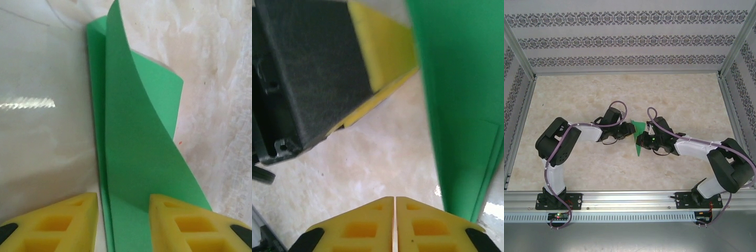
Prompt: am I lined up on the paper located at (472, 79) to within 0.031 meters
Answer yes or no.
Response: No

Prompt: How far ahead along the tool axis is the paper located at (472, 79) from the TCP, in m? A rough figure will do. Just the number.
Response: 0.04

